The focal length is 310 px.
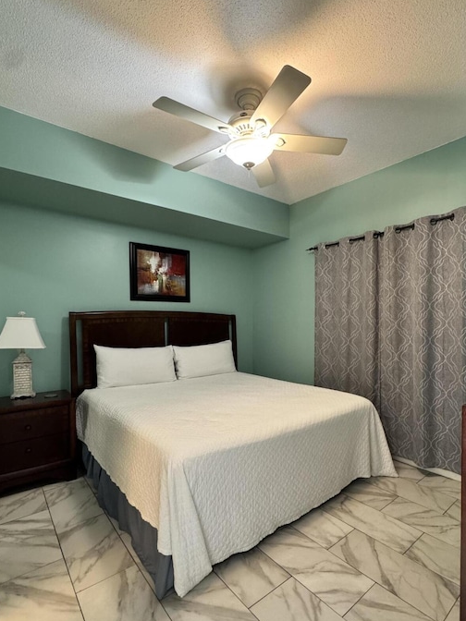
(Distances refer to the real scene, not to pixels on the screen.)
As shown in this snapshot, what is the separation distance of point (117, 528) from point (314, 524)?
3.96ft

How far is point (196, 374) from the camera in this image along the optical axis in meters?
3.21

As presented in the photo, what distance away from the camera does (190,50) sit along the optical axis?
1663 mm

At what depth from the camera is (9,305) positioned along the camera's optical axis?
2.70 metres

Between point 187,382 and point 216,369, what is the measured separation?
18.5 inches

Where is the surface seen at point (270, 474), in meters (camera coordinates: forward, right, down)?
(1.60, 0.21, 0.89)

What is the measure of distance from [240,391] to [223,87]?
2073mm

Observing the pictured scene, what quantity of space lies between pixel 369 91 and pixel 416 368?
6.48 feet

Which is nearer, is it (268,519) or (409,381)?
(268,519)

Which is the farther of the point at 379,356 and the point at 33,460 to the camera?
the point at 379,356

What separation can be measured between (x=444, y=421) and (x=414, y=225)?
5.23ft

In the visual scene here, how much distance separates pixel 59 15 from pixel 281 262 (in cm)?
283

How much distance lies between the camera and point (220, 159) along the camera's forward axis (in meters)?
2.77

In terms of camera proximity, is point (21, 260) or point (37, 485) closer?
point (37, 485)

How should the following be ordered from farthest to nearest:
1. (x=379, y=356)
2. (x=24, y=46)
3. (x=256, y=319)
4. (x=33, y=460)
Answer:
(x=256, y=319)
(x=379, y=356)
(x=33, y=460)
(x=24, y=46)

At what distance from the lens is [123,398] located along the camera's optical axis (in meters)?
2.30

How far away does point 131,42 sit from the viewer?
165 cm

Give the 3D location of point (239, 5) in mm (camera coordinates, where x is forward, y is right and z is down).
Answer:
(1445, 33, -1309)

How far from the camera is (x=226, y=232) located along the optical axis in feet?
11.5

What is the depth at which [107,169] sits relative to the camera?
2543 mm

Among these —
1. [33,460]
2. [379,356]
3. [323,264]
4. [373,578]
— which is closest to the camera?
[373,578]

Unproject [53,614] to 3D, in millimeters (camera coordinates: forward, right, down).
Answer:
(1255, -759, 1296)

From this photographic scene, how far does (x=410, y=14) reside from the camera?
1464 millimetres
